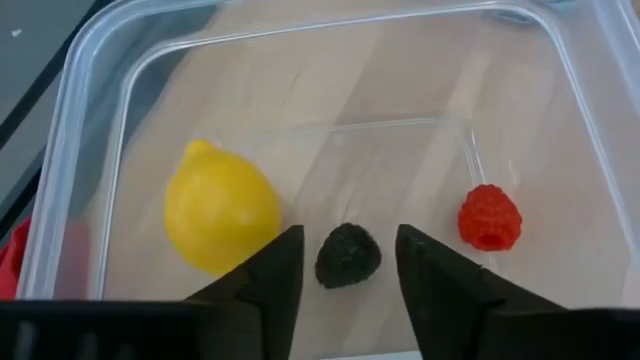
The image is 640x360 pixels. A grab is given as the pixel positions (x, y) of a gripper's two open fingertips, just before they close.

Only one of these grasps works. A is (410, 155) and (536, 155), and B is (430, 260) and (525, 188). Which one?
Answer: B

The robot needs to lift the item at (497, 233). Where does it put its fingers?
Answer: [[425, 219], [530, 222]]

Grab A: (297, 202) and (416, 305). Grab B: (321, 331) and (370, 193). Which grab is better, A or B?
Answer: B

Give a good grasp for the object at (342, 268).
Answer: [[337, 307], [355, 210]]

